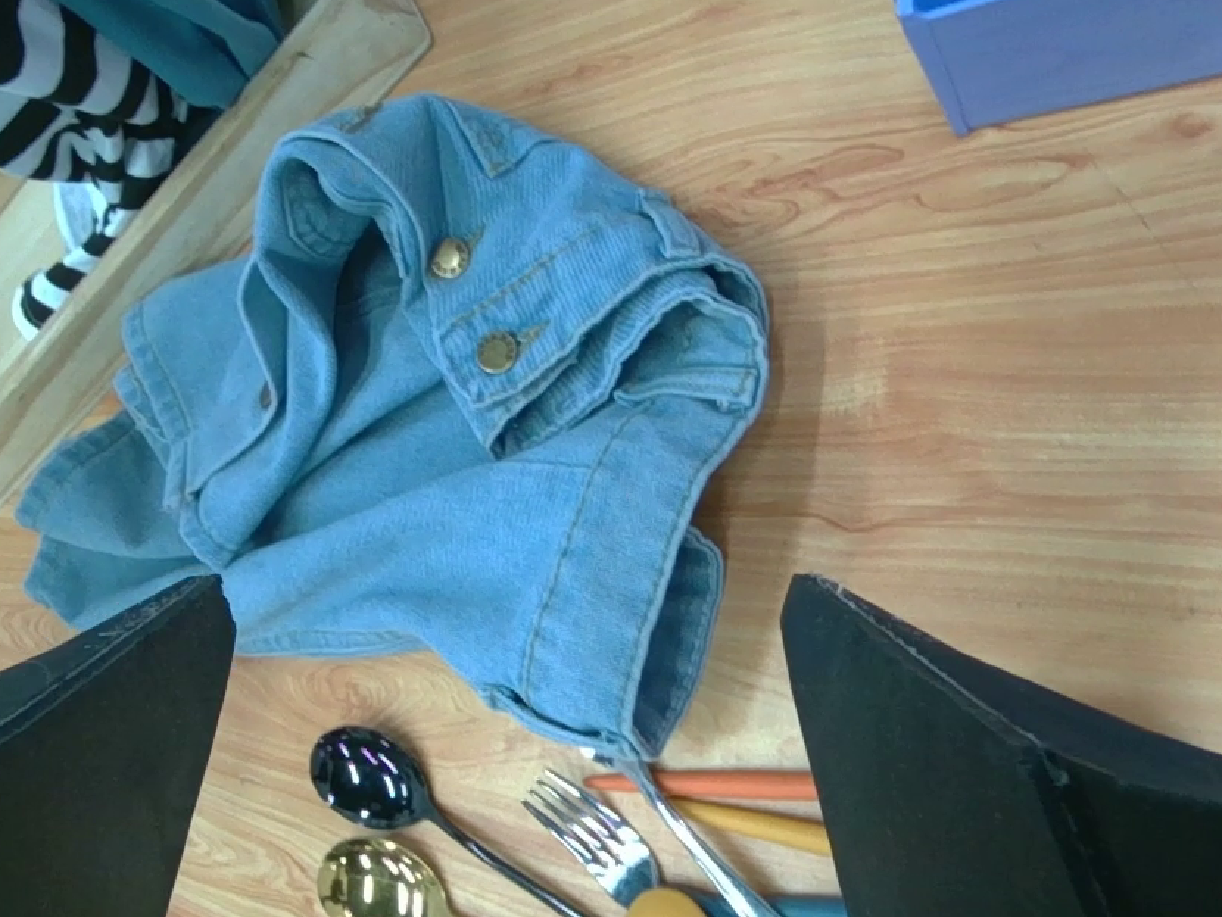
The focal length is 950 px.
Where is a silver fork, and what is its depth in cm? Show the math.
Pixel: (608, 845)
Endpoints: (540, 777), (648, 889)
Apparent size = √((648 − 540)² + (889 − 777)²) = 156 px
Actual size ≈ 5.5 cm
Distance = focal length × actual size ÷ apparent size = 950 × 5.5 ÷ 156 = 33.5 cm
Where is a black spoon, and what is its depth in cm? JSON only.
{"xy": [365, 772], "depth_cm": 38.2}
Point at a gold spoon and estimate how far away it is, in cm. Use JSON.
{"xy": [379, 886], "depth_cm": 38.2}
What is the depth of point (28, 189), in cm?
68.8
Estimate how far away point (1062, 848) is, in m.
0.07
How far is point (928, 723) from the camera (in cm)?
9.6
